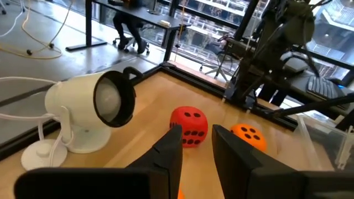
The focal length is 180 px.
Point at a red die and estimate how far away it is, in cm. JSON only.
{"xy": [188, 127], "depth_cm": 46.4}
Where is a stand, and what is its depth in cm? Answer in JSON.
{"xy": [88, 116], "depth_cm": 32.2}
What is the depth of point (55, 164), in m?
0.358
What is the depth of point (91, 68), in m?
2.709
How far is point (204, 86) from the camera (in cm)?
84.7
